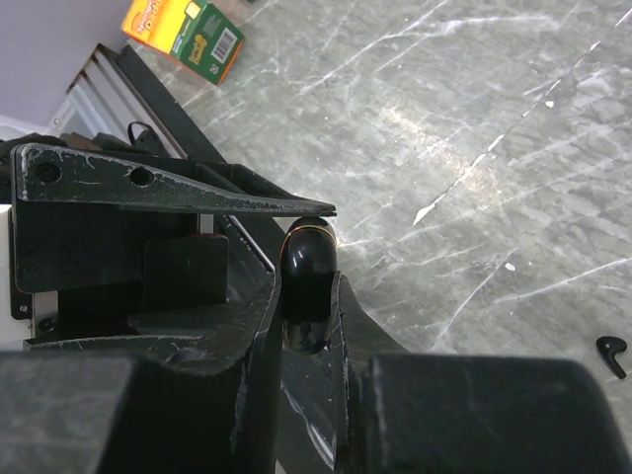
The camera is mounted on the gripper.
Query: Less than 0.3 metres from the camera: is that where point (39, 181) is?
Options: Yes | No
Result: Yes
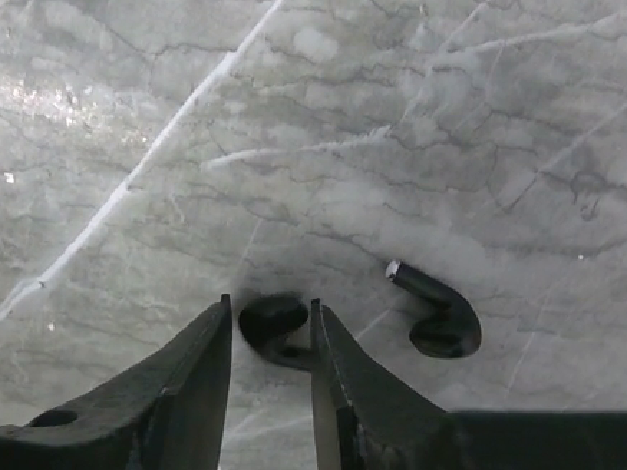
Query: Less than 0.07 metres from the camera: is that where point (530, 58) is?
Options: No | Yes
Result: No
